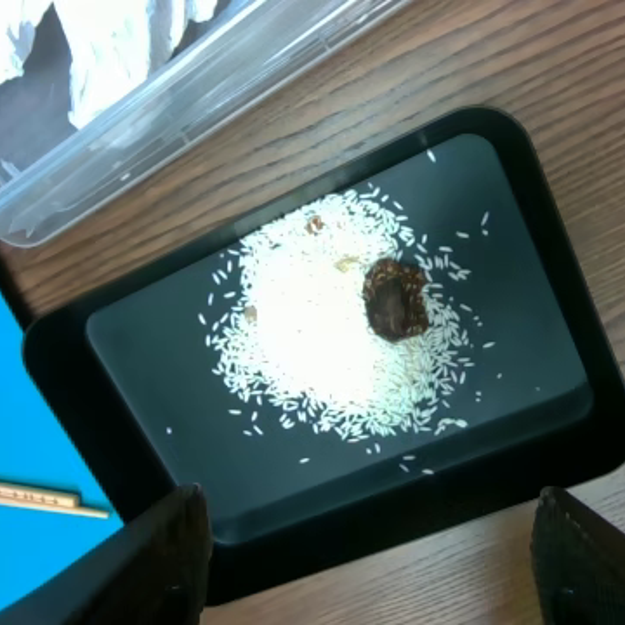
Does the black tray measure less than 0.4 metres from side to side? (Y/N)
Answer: Y
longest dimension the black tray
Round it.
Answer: 0.28 metres
